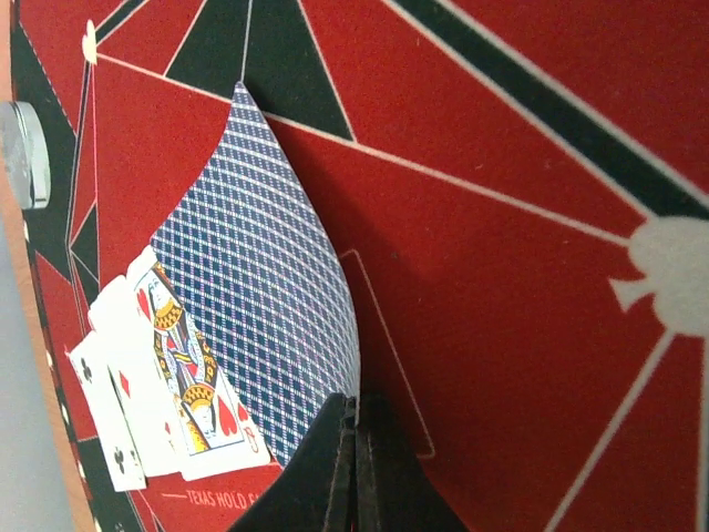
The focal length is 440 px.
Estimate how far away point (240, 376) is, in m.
0.110
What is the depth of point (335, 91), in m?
0.087
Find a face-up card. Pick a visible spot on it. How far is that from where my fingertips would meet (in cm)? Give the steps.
Where the fingertips would meet: at (360, 411), depth ≈ 9.6 cm
Face-up card: at (86, 359), depth ≈ 23.8 cm
Ahead = object depth - fingertip depth = 23.8 - 9.6 = 14.2 cm
Right of the fingertips ≈ -15.0 cm
Down from the fingertips ≈ 2.1 cm
Distance = sqrt(ahead^2 + right^2 + down^2) = sqrt(14.2^2 + (-15.0)^2 + 2.1^2) = 20.8 cm
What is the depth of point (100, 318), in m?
0.210
